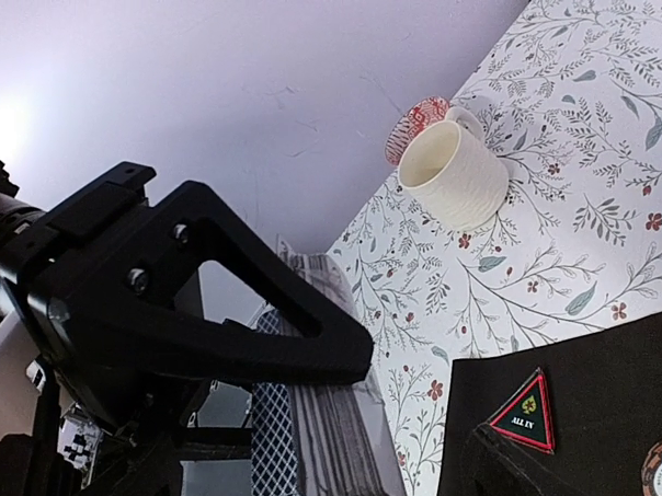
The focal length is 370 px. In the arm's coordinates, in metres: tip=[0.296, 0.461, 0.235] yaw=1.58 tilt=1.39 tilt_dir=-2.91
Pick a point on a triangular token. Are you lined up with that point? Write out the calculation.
Triangular token: pixel (523, 418)
Going straight down, the gripper lands at: (571, 480)
Gap right in the image ≈ -0.021 m
Gap up in the image ≈ 0.061 m
Image right, in the arm's axes = (cos(yaw), sin(yaw)) = (cos(1.58), sin(1.58)) = (-0.009, 1.000)
Image up, in the arm's axes = (-sin(yaw), cos(yaw)) = (-1.000, -0.009)
Move = gap right * image right + gap up * image up = -0.021 * (-0.009, 1.000) + 0.061 * (-1.000, -0.009) = (-0.061, -0.022) m
New position = tip + move = (0.296, 0.461) + (-0.061, -0.022) = (0.235, 0.439) m
Length of the move = sqrt((-0.061)^2 + (-0.022)^2) = 0.065 m
Lined up (within 0.02 m)? 0.065 >= 0.02, so no
